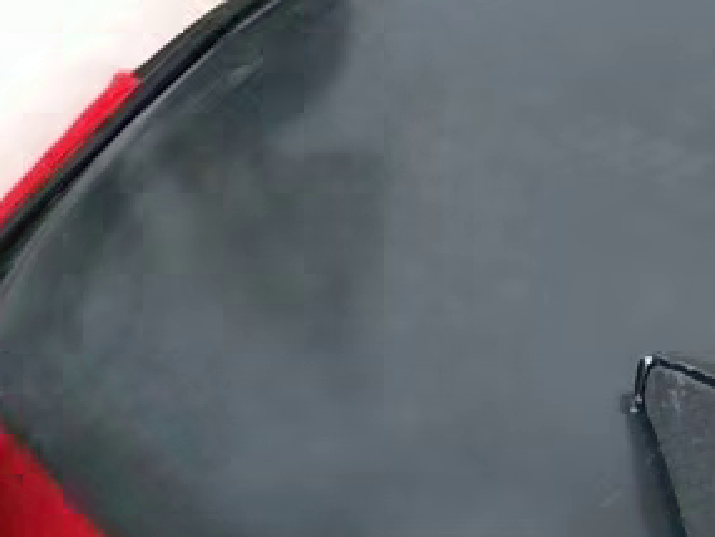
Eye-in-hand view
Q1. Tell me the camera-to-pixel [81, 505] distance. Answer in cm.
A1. 10.1 cm

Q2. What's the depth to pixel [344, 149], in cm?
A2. 13.2 cm

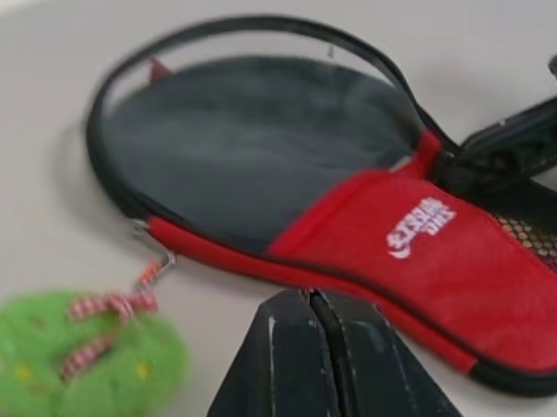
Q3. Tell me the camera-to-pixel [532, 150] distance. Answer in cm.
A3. 29.5 cm

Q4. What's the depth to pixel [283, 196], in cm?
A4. 30.1 cm

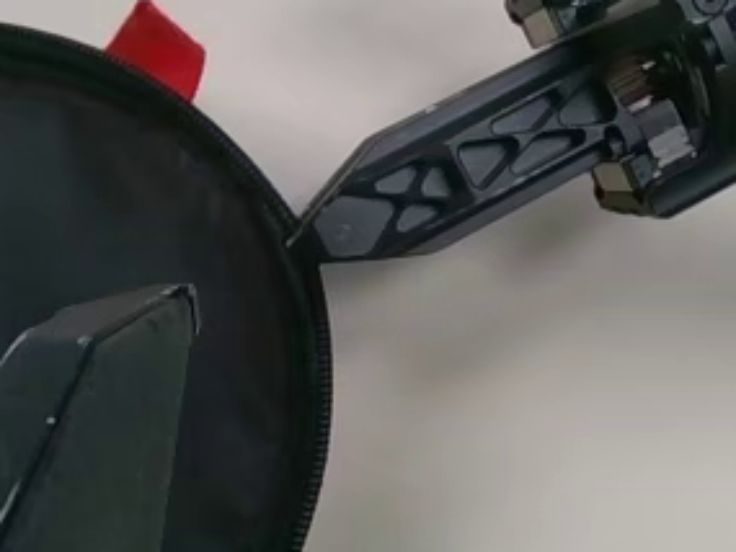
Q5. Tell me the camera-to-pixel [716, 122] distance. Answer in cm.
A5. 21.5 cm

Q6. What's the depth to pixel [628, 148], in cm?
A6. 22.9 cm

